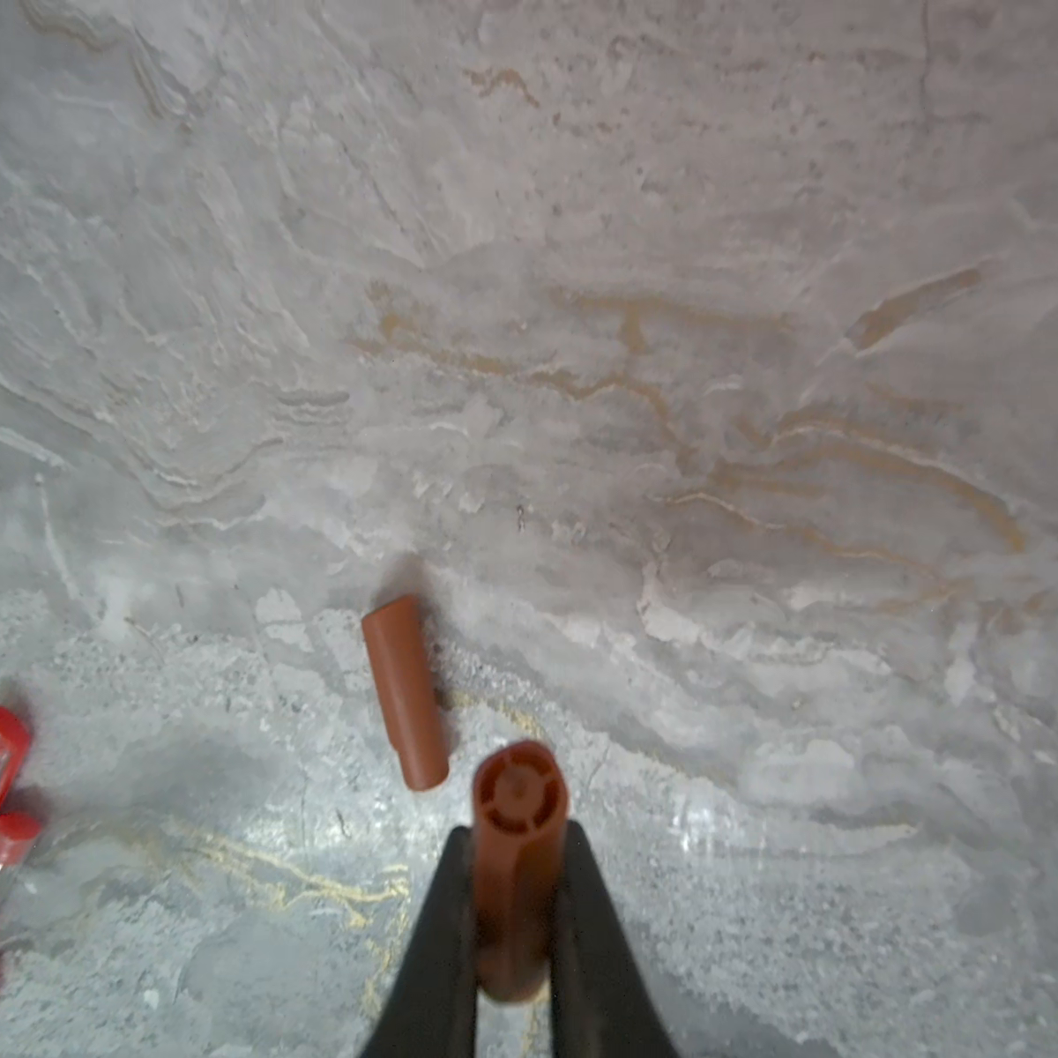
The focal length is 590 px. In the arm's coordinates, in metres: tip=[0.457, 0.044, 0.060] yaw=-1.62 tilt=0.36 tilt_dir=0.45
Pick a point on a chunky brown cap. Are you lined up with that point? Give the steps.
Chunky brown cap: at (517, 880)
Where the gripper would land: (537, 720)
Offset right in the image ≈ 0.004 m
Offset up in the image ≈ 0.011 m (as if seen from straight overhead; perspective puts the point's pixel below the landing spot)
Image right, in the arm's axes = (cos(yaw), sin(yaw)) = (cos(-1.62), sin(-1.62)) = (-0.049, -0.999)
Image up, in the arm's axes = (-sin(yaw), cos(yaw)) = (0.999, -0.049)
Move = offset right · image right + offset up · image up = 0.004 · (-0.049, -0.999) + 0.011 · (0.999, -0.049) = (0.011, -0.005) m
Goal = tip + move = (0.457, 0.044) + (0.011, -0.005) = (0.468, 0.039) m
Distance to move = √(0.011² + (-0.005)²) = 0.012 m
Lined up (within 0.02 m)? 0.012 < 0.02, so yes
